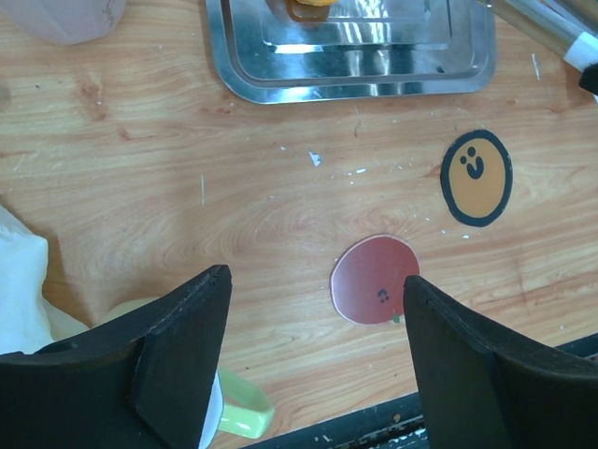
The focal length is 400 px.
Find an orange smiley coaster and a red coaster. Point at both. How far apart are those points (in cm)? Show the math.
Orange smiley coaster: at (477, 164), depth ≈ 38.4 cm
Red coaster: at (376, 266), depth ≈ 35.6 cm
Offset in the image plane ≈ 13.9 cm
Depth offset = 38.4 - 35.6 = 2.8 cm
Distance = √(offset in the image plane² + depth offset²) = √(13.9² + 2.8²) = 14.2 cm
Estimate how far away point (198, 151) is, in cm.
30.4
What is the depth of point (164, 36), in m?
0.291
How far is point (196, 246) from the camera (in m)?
0.308
